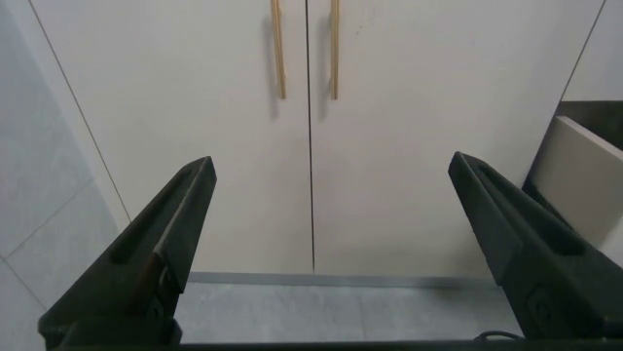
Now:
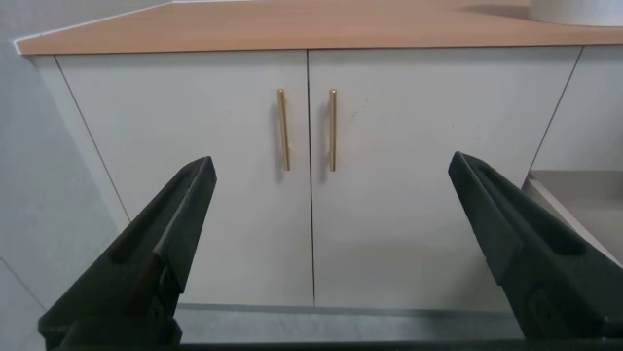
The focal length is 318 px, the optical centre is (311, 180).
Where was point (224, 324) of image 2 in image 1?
[215, 296]
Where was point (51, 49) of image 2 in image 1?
out of view
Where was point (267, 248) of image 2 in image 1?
[261, 202]
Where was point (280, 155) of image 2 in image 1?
[275, 83]
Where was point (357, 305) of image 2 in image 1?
[361, 273]
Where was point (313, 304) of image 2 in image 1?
[313, 271]
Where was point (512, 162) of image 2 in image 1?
[540, 92]
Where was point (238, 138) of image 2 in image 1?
[227, 62]
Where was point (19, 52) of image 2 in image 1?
out of view
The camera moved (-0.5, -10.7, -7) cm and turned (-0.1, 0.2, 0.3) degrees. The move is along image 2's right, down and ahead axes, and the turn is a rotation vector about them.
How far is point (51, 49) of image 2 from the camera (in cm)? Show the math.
In image 1: out of view, so can't triangulate
Depth ~ 46.7 cm
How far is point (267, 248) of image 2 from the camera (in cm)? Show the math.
In image 1: (261, 202)
Lens distortion: small
Corrected for the turn = (261, 202) rotated by (0.1, -0.2, -0.3) degrees = (260, 202)
Disparity in y = 202 - 248 = -46 px
Pixels from centre = 202 - 180 = 22 px
Depth = (focal length * move down - pixels from centre * move ahead) / disparity = (318 * (-10.7) - 22 * (-7)) / (-46) = (-3402.6 - (-154)) / (-46) = -3248.6 / (-46) = 70.6 cm
